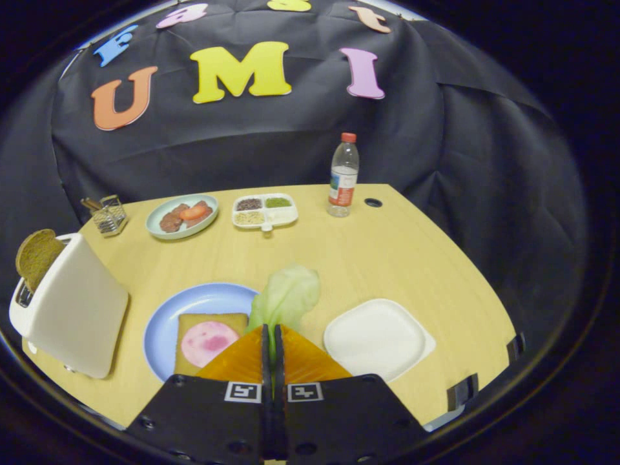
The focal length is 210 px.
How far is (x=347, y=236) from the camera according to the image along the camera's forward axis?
47.0 centimetres

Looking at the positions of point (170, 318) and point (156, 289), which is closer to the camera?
point (170, 318)

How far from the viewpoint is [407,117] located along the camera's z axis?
0.70 metres

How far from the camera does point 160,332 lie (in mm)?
205

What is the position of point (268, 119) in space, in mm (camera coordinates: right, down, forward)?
(-133, -478, 648)

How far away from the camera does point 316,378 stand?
0.07m

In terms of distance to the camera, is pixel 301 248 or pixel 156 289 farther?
pixel 301 248

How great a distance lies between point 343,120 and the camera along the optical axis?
0.71 meters

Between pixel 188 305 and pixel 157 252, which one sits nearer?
pixel 188 305

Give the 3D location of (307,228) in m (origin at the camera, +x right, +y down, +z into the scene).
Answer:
(-0.005, -0.011, 0.488)

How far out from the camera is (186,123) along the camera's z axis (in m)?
0.56

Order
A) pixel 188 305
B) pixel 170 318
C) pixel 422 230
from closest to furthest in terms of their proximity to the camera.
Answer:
pixel 170 318 < pixel 188 305 < pixel 422 230

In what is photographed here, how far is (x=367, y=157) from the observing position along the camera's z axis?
2.718 feet

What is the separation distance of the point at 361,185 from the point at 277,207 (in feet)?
1.22

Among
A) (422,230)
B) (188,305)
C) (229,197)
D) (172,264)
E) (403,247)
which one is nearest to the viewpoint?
(188,305)

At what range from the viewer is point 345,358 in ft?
0.72

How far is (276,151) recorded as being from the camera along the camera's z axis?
72.7 cm

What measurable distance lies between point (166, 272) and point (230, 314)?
7.66 inches

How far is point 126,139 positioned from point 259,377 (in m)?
0.94

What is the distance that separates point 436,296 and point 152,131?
102.5cm

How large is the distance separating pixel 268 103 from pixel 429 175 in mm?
813

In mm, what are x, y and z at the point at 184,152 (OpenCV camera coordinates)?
(-456, -355, 619)

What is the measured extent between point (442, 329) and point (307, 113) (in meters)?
0.83
